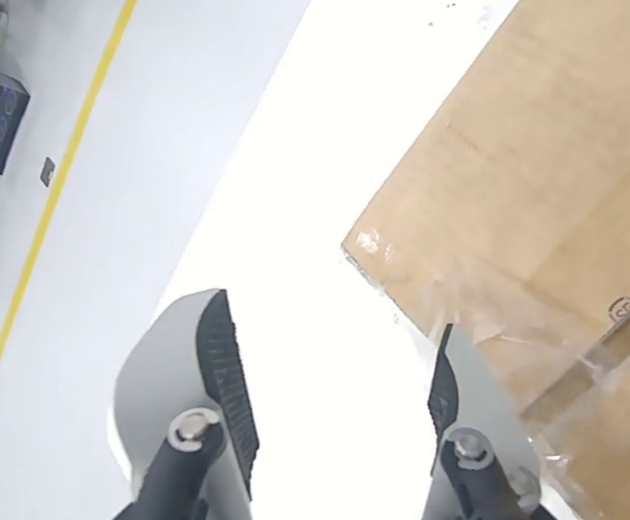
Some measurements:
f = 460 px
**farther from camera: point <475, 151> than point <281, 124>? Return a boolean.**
false

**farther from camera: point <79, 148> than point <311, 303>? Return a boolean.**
true

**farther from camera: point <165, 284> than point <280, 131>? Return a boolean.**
true

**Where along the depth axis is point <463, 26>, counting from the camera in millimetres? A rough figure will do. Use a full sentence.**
The camera is separated from point <463, 26> by 399 millimeters.

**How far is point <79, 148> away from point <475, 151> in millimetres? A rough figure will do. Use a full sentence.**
distance from point <79, 148> to point <475, 151> is roughly 2233 millimeters

